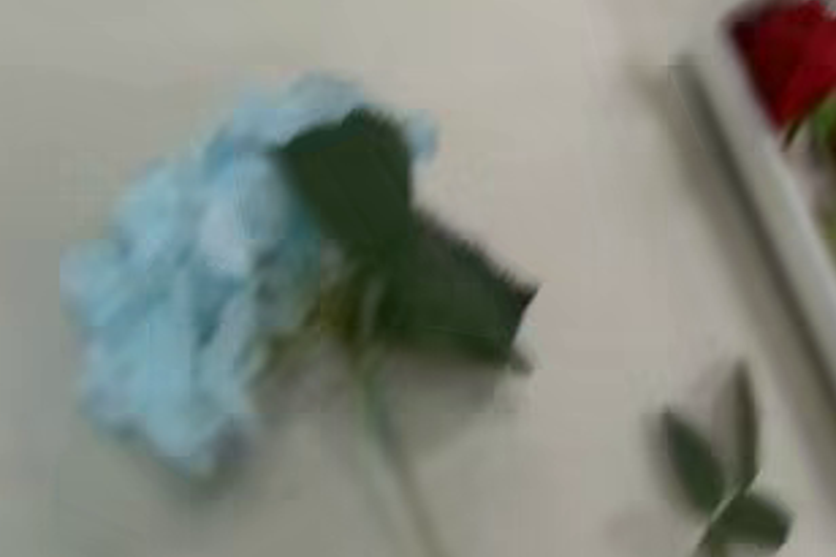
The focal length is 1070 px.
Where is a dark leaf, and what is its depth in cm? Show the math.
Location: (356, 180)
Edge pixels: (323, 125), (405, 243)
Apparent size = sqrt((405 - 323)^2 + (243 - 125)^2) = 144 px
Real size ≈ 4.8 cm
Depth = focal length * real size / apparent size = 1070 * 4.8 / 144 = 35.7 cm
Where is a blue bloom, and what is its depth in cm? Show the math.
Location: (180, 313)
Edge pixels: (121, 207), (317, 301)
Apparent size = sqrt((317 - 121)^2 + (301 - 207)^2) = 217 px
Real size ≈ 7.3 cm
Depth = focal length * real size / apparent size = 1070 * 7.3 / 217 = 36.0 cm
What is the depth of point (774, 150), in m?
0.609
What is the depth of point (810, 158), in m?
0.679
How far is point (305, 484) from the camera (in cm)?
40.6
